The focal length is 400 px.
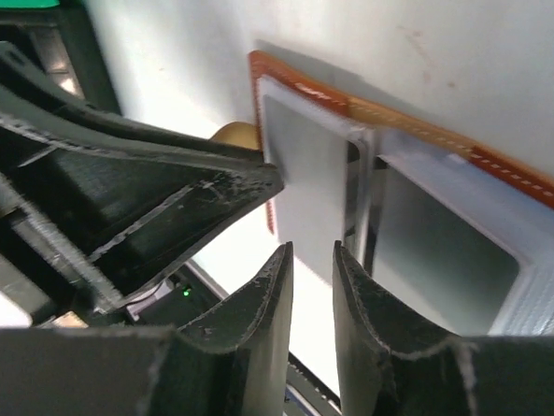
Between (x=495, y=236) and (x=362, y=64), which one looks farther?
(x=362, y=64)

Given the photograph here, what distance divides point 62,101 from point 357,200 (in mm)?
121

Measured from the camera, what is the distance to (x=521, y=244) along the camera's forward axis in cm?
9.0

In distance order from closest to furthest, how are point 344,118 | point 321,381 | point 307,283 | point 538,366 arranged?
point 538,366 < point 344,118 < point 307,283 < point 321,381

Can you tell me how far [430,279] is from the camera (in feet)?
0.40

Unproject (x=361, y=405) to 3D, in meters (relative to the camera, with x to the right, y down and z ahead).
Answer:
(0.013, 0.031, 0.062)

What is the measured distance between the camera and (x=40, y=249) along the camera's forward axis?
151 millimetres

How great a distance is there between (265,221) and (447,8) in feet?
0.53

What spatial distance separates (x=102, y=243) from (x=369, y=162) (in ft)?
0.34

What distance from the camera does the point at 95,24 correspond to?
31.4 cm

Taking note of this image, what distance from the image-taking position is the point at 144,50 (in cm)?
26.5

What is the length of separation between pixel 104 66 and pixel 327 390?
12.31 inches

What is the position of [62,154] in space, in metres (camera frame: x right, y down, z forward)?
(-0.074, -0.019, 0.148)

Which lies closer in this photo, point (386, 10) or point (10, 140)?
point (386, 10)

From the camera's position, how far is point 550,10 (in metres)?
0.08

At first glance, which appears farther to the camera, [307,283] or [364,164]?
[307,283]

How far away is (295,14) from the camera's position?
0.14m

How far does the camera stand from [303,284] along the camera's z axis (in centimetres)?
24.6

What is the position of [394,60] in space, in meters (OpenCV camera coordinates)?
(0.035, -0.044, 0.116)

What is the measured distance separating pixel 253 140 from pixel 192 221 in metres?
0.05

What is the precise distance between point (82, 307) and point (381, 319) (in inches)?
4.90

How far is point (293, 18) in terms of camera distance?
0.464ft

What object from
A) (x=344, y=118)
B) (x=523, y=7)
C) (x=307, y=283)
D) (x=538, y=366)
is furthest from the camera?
(x=307, y=283)
